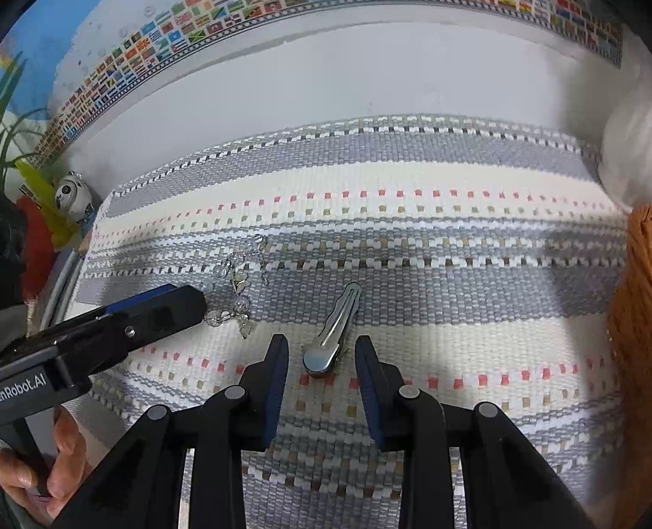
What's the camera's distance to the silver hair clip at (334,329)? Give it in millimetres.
133mm
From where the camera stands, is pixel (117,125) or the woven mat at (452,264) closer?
The woven mat at (452,264)
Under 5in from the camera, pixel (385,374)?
Yes
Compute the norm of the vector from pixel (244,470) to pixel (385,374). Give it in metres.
0.094m
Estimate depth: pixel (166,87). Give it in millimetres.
188mm
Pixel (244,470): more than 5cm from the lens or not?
Yes
